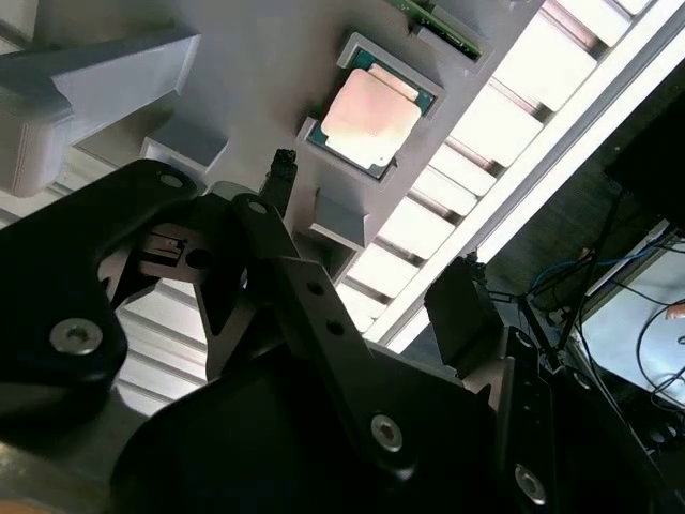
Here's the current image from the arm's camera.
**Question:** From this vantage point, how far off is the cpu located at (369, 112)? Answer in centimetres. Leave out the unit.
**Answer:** 22

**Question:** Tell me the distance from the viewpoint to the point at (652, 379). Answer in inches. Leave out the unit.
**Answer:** 54

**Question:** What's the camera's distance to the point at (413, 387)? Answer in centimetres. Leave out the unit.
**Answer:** 8

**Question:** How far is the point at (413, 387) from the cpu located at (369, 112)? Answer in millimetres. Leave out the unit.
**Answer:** 170

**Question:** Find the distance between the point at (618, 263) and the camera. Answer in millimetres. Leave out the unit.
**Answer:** 1003

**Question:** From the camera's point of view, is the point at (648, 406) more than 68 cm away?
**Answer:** Yes

